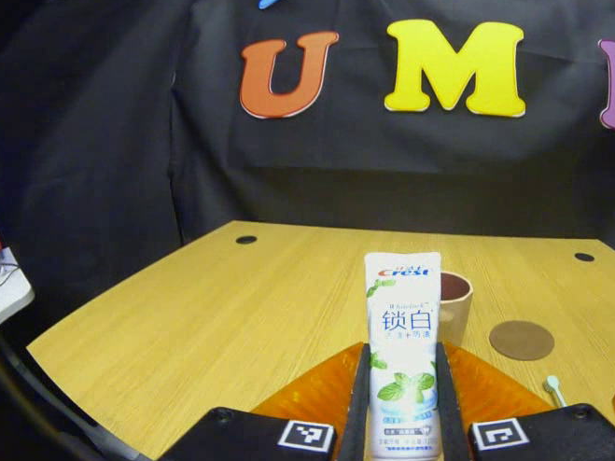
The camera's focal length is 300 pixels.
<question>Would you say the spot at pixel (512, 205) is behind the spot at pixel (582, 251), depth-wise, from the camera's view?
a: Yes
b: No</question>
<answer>a</answer>
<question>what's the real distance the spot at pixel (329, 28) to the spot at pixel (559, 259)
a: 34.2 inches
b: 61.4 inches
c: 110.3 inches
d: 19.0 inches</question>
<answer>a</answer>
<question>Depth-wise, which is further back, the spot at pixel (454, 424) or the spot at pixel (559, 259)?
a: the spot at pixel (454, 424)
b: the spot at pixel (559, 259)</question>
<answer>b</answer>
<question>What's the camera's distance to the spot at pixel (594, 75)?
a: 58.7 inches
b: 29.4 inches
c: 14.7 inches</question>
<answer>c</answer>
